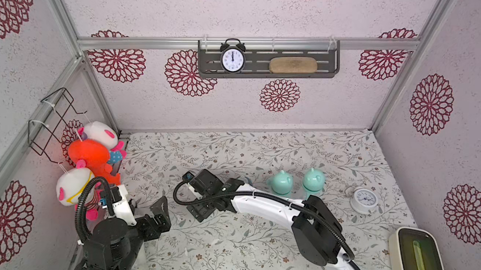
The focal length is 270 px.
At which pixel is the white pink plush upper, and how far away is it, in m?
(101, 132), 0.955 m
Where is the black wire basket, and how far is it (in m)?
(61, 100), 0.842 m
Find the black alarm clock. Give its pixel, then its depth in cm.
(233, 58), 91.2 cm
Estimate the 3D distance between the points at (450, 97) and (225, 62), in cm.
72.3
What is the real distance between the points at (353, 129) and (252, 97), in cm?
50.3
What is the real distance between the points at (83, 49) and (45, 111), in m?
0.307
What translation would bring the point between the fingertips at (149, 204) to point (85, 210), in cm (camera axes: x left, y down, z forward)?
8.4, -1.2, -14.1
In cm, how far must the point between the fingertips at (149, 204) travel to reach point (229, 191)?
20.2
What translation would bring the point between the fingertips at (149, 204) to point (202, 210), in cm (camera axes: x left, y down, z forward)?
-11.3, 4.8, 16.2
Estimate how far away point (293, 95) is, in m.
1.152
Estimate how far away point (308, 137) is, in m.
1.224
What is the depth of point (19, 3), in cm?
71.1
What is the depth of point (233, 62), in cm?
91.1
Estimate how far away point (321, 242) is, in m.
0.557
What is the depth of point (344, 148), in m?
1.179
